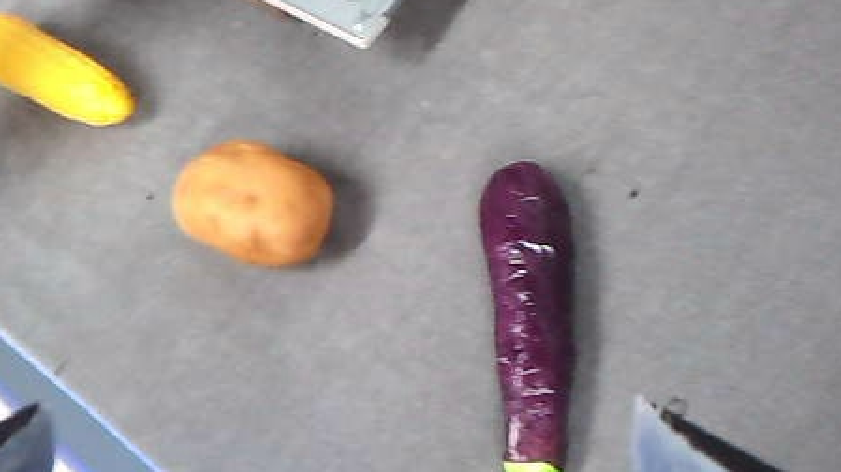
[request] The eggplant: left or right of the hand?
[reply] Looks like right.
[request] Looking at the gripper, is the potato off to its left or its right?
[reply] Left.
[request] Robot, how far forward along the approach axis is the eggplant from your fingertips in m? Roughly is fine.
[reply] Something like 0.23 m.
